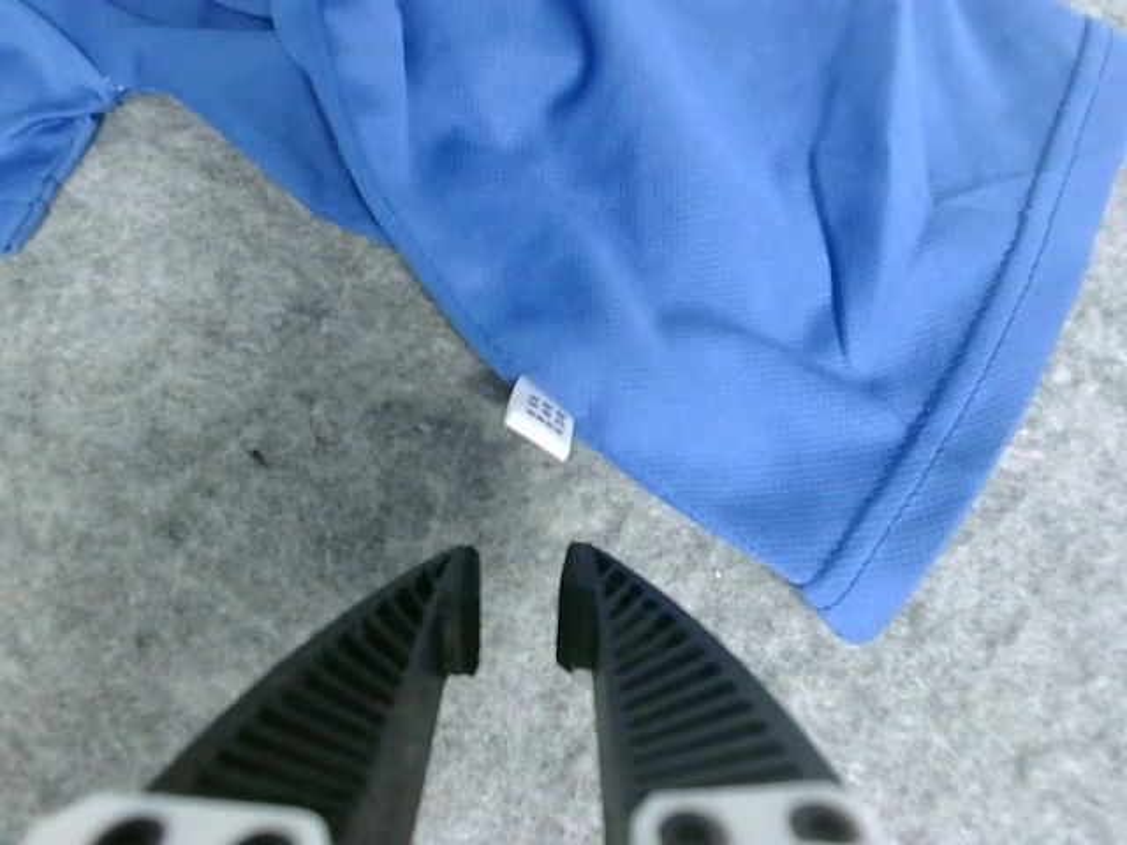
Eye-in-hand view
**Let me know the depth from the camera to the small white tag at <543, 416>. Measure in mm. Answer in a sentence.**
The range from the camera to the small white tag at <543, 416> is 168 mm.

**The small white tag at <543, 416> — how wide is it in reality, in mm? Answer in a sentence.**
For the small white tag at <543, 416>, the width is 10 mm.

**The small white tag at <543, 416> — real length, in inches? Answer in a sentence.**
The real-world length of the small white tag at <543, 416> comes to approximately 0.6 in.

